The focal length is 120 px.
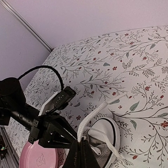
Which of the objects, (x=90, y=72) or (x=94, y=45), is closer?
(x=90, y=72)

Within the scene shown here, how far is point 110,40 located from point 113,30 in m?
0.07

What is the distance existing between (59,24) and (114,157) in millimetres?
717

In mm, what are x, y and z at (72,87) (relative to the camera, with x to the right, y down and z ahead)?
(-46, 12, 466)

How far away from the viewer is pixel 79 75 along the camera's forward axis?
0.48m

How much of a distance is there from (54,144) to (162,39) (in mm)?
455

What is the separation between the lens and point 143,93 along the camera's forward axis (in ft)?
0.92

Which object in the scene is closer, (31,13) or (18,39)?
(31,13)

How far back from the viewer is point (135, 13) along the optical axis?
396 millimetres

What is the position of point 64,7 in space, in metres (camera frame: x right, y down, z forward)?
(-0.099, -0.395, 0.528)

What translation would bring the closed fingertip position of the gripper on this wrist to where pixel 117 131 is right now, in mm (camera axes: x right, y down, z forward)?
(76, 50, 144)

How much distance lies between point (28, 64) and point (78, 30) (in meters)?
0.46

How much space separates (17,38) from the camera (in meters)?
0.73

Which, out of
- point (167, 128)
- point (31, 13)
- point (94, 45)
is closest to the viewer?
point (167, 128)

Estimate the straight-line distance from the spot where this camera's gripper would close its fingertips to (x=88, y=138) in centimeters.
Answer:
16.7

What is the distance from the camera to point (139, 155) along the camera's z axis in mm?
201

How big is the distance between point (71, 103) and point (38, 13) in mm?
604

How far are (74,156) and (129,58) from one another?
37.5 centimetres

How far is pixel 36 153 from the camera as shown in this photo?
1.133ft

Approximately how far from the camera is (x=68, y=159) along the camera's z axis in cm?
6.4

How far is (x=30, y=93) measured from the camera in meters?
0.66

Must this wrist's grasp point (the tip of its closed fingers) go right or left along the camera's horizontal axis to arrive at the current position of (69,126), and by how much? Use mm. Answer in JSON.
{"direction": "left", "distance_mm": 32}

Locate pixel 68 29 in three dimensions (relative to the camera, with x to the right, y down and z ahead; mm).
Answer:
(-90, -327, 664)

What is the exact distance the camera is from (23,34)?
0.77 m

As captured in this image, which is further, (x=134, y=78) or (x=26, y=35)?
(x=26, y=35)

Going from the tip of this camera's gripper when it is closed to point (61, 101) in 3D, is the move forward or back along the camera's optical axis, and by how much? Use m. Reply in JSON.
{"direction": "forward", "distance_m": 0.151}

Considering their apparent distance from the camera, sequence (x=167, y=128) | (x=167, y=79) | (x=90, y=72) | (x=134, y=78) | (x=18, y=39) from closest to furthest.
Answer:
(x=167, y=128), (x=167, y=79), (x=134, y=78), (x=90, y=72), (x=18, y=39)
